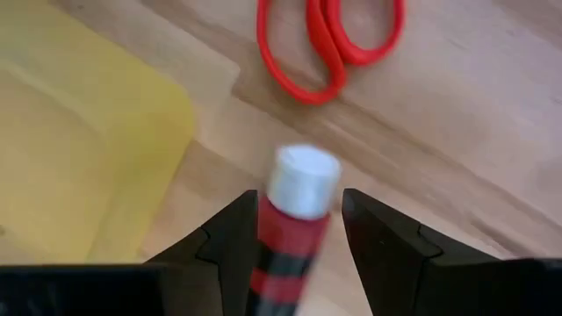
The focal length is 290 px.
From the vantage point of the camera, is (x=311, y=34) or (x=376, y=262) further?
(x=311, y=34)

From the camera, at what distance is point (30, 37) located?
143 mm

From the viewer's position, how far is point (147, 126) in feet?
0.490

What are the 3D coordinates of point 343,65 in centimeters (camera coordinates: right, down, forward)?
(2.8, -3.9, 12.1)

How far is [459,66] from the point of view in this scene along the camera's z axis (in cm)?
11.4

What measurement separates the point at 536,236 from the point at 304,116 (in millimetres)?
124

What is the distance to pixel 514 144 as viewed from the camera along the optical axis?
12.1 centimetres

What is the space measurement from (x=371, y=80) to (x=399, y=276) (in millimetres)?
81

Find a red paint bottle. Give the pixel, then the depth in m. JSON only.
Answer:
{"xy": [285, 246], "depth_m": 0.132}

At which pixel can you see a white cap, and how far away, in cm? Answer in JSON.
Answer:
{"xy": [303, 179], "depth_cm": 12.6}

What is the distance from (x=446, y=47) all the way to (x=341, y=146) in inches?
2.29

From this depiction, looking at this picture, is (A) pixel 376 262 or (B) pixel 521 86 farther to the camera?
(B) pixel 521 86

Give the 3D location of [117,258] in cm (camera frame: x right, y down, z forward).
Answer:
(-10.8, 6.8, 18.9)

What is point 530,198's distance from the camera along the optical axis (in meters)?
0.128

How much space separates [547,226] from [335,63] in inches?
4.91

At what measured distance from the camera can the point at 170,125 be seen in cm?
14.6

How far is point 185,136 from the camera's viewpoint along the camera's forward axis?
0.482 feet

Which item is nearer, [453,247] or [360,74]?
[453,247]

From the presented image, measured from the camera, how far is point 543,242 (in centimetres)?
13.4
